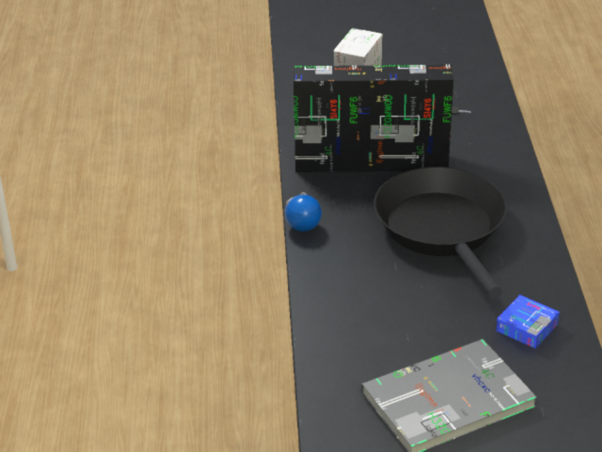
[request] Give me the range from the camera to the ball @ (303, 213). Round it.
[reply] 244 cm
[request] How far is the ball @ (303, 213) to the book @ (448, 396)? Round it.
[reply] 49 cm
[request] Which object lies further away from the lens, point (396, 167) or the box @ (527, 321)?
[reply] point (396, 167)
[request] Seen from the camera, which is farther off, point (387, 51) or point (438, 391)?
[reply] point (387, 51)
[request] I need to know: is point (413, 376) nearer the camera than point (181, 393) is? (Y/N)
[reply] Y
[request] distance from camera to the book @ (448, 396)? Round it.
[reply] 210 cm
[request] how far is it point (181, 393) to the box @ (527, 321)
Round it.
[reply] 128 cm
